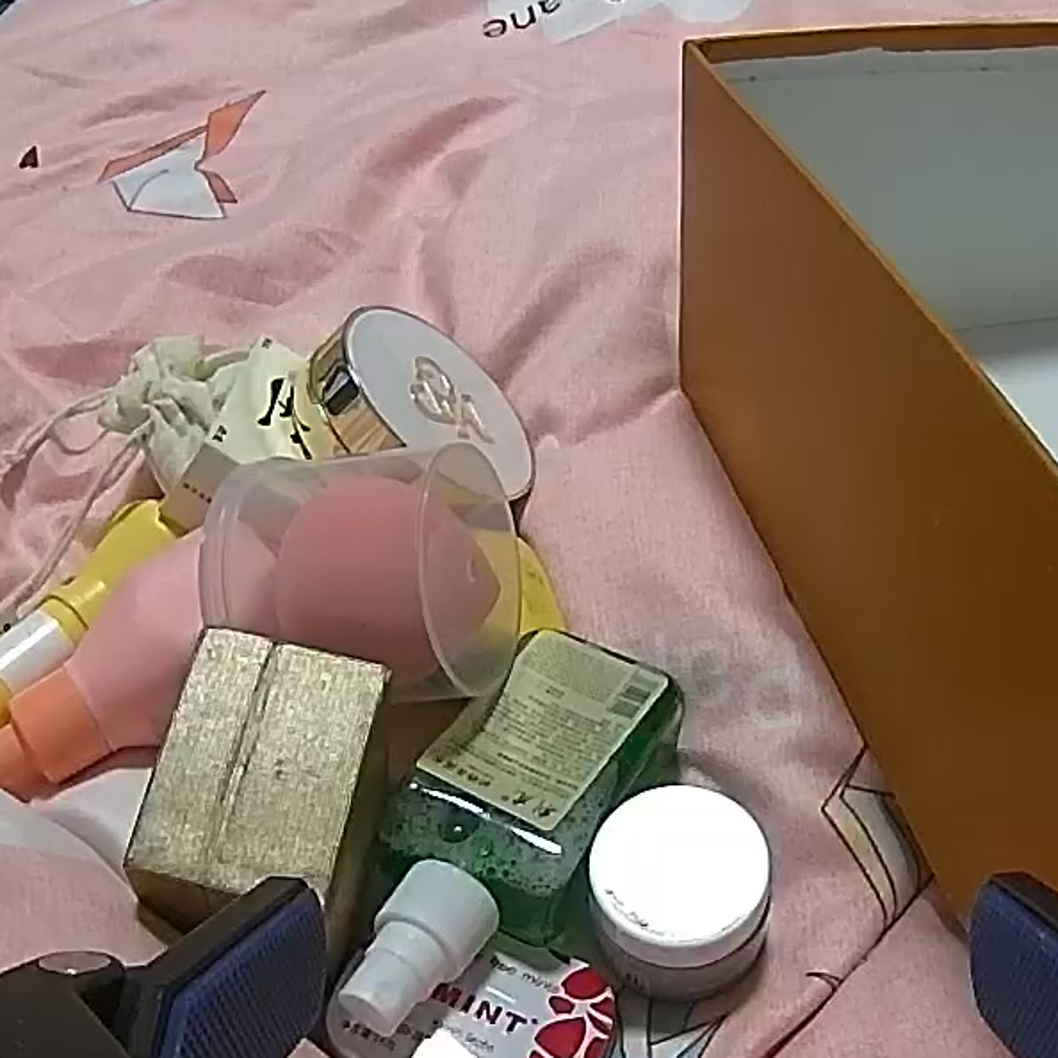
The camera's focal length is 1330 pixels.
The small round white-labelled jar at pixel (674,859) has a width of 1.5 in.
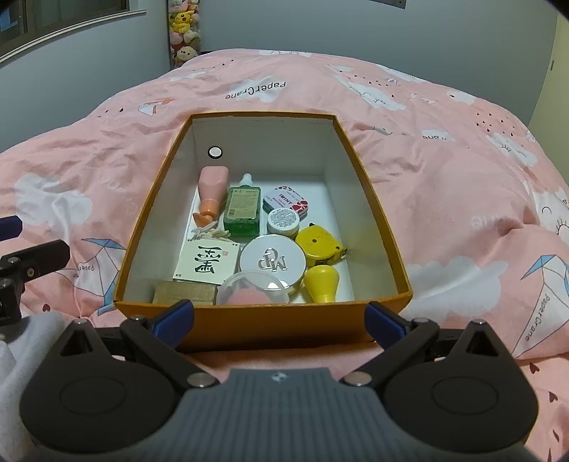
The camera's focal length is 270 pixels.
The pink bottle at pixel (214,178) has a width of 1.4 in.
